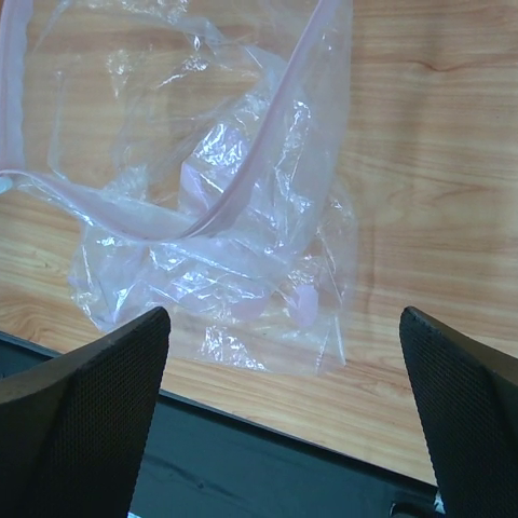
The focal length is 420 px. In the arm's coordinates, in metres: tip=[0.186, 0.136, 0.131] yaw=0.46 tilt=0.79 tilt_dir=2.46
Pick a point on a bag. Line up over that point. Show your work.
Bag: at (180, 124)
Going straight down, the gripper lands at: (362, 259)
Gap right in the picture ≈ -0.131 m
Gap up in the picture ≈ 0.089 m
Picture right, in the arm's axes = (cos(yaw), sin(yaw)) = (cos(0.46), sin(0.46)) = (0.896, 0.444)
Picture up, in the arm's axes = (-sin(yaw), cos(yaw)) = (-0.444, 0.896)
Move = gap right × picture right + gap up × picture up = -0.131 × (0.896, 0.444) + 0.089 × (-0.444, 0.896) = (-0.157, 0.022) m
Goal = tip + move = (0.186, 0.136) + (-0.157, 0.022) = (0.029, 0.158) m
Length of the move = √((-0.157)² + 0.022²) = 0.159 m
Lined up before moving (within 0.02 m)? 0.159 ≥ 0.02, so no
